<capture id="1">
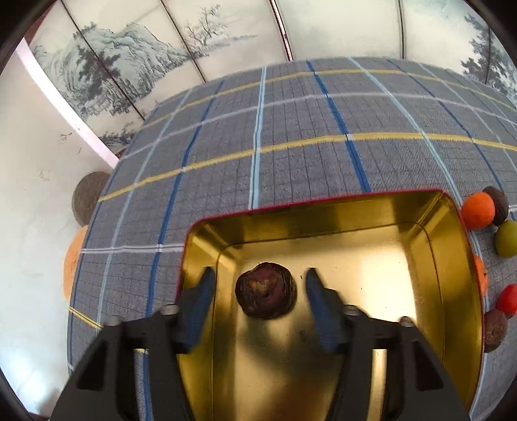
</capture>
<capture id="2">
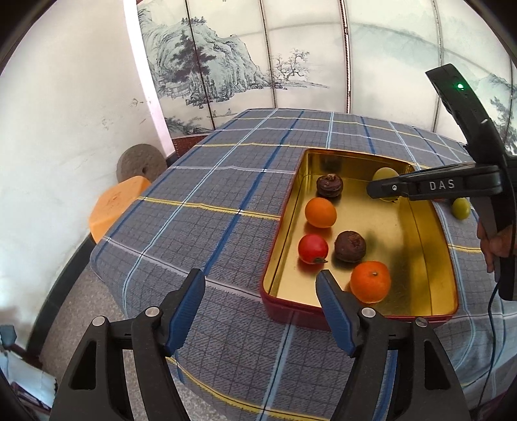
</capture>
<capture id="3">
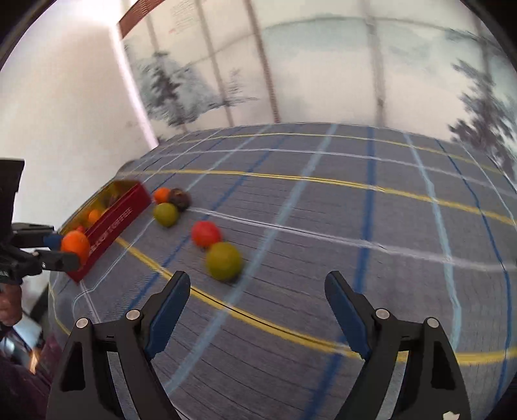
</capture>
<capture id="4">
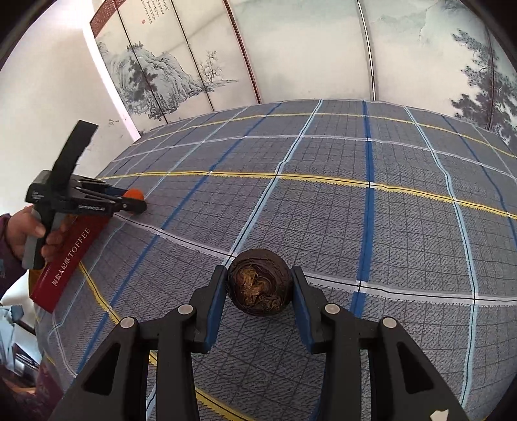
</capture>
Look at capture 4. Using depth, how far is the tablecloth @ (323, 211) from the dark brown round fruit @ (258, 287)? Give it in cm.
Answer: 10.3
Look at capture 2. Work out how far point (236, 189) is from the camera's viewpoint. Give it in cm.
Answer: 31.2
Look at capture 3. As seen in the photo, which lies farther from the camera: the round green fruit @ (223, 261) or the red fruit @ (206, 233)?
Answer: red fruit
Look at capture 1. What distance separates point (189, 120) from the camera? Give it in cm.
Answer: 31.7
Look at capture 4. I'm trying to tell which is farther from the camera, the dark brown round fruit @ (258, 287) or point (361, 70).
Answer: point (361, 70)
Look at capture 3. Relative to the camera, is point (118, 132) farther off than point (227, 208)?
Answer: Yes.
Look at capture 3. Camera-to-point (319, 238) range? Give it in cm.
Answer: 20.4
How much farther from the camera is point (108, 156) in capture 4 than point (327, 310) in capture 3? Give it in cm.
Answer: 127.8
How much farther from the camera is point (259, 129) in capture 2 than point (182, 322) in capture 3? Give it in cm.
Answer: 34.5
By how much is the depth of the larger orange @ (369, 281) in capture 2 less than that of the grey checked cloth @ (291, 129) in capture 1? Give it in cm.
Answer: 7.4
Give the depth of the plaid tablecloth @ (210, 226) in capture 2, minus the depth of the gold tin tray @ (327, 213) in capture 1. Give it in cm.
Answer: 14.6
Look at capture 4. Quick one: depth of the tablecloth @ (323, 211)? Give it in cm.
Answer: 17.0
